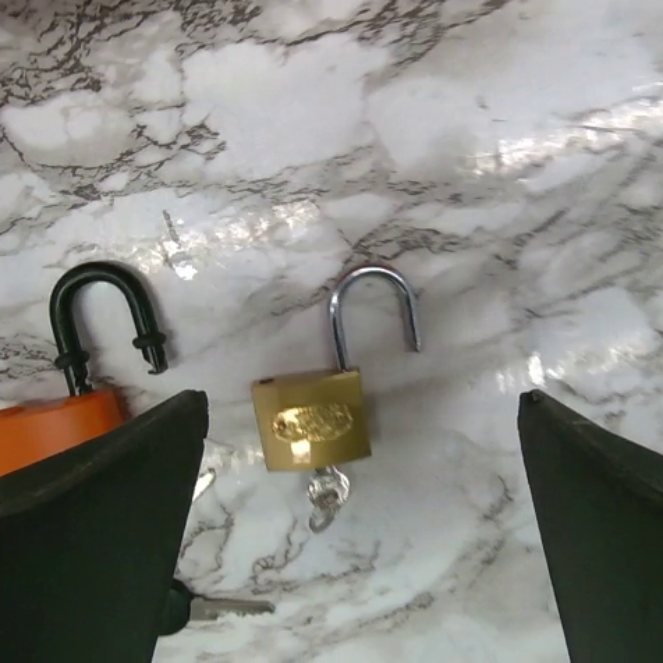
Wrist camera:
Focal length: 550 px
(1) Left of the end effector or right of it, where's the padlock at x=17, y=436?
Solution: Left
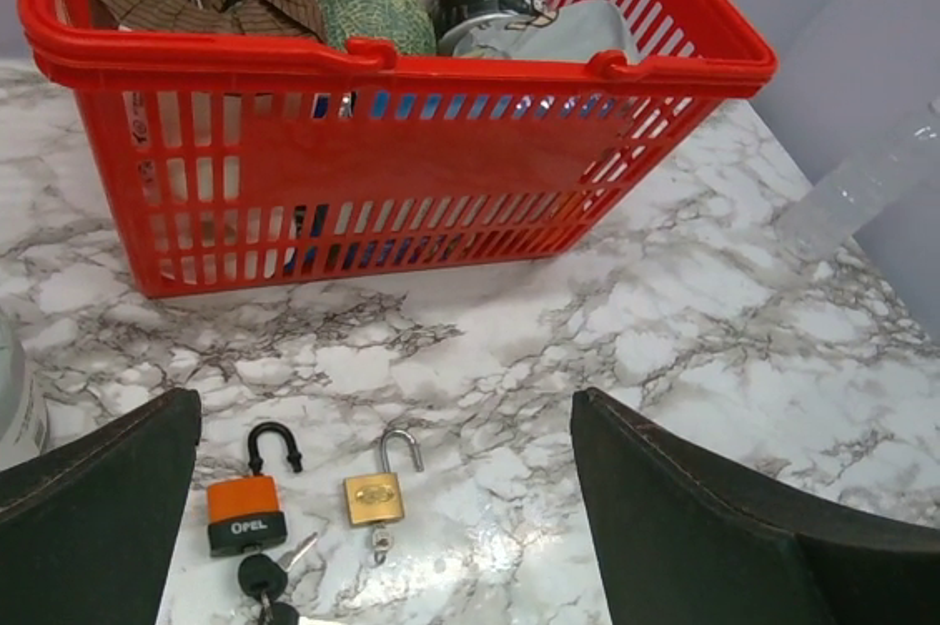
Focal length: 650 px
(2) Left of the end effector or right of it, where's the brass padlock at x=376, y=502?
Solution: Left
